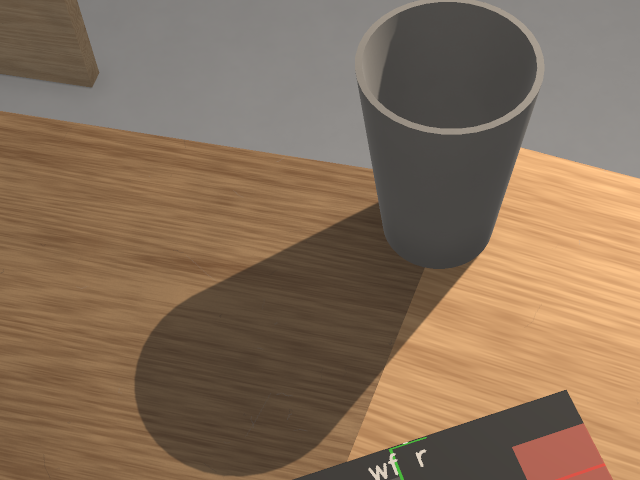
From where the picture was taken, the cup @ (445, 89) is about 50.8 centimeters away.
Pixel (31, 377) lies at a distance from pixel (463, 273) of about 21.0 centimeters.
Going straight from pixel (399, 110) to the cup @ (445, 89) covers 2.4 centimeters.
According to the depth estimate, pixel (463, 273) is 52.6 centimeters from the camera.
